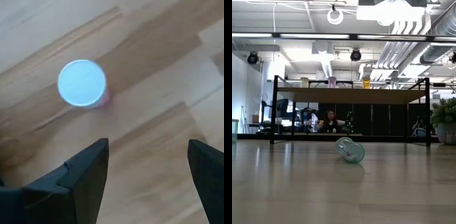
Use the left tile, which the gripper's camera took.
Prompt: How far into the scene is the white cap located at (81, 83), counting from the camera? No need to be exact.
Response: About 5in

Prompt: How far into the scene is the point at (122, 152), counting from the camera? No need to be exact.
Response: About 7in

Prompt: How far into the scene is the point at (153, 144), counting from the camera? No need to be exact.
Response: About 7in

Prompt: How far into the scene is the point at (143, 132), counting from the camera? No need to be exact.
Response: About 7in

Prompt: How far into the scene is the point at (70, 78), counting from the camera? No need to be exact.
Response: About 5in

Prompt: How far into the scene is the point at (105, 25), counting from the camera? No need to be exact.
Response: About 7in

